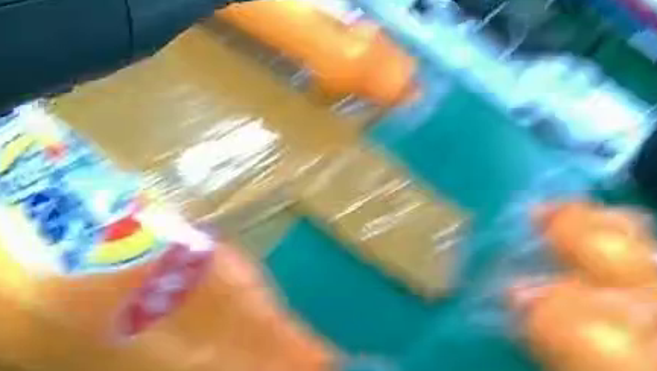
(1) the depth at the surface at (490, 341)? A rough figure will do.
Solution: 0.39 metres
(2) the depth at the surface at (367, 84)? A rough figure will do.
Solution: 0.56 metres
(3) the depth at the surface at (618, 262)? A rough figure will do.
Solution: 0.47 metres
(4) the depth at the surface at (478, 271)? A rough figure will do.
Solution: 0.44 metres
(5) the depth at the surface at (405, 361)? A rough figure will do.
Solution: 0.35 metres
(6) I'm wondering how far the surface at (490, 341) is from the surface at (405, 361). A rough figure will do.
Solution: 0.07 metres
